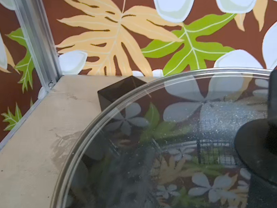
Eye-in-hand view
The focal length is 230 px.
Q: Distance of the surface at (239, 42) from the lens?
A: 0.452 m
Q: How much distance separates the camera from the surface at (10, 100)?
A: 0.442 m
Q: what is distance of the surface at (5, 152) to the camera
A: 0.330 m
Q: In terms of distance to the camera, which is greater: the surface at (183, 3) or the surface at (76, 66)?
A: The surface at (76, 66)
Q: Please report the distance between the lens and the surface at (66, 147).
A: 0.326 m
